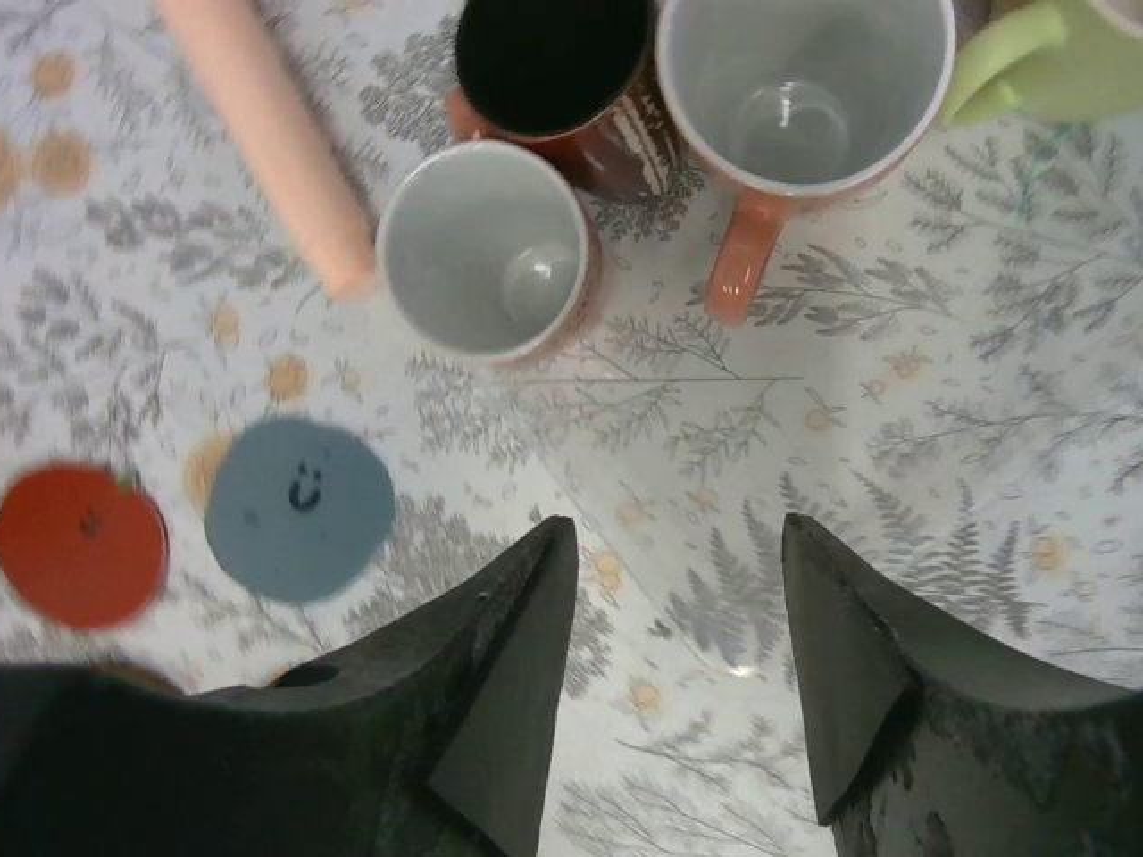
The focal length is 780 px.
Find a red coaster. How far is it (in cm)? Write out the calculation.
Location: (77, 536)
Edge pixels: (1, 505), (162, 586)
Span in pixels = sqrt((162 - 1)^2 + (586 - 505)^2) = 180 px
Physical span: about 8.7 cm
Depth = focal length * physical span / span in pixels = 780 * 8.7 / 180 = 37.7 cm
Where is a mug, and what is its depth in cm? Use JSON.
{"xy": [804, 81], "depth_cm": 30.4}
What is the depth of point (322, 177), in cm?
30.9
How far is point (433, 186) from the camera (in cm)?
24.5
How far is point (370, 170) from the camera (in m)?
0.33
